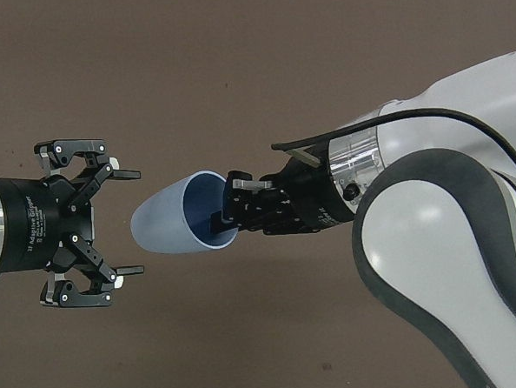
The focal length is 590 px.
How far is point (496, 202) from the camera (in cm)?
32.2
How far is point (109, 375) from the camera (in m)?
0.839
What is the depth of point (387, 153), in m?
0.449
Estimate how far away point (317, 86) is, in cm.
87.6
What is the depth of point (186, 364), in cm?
83.9
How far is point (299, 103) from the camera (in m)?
0.875
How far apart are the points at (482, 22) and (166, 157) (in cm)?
51.2
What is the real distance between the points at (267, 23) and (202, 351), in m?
0.492
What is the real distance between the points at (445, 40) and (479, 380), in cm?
69.7
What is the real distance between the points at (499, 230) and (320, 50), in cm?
62.3
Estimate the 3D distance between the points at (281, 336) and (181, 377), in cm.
15.4
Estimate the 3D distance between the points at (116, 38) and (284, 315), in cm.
47.5
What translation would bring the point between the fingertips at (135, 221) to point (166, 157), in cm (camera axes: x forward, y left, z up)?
27.7, -0.5, 9.8
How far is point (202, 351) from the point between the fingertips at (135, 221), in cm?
31.9
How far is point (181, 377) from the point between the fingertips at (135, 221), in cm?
33.7
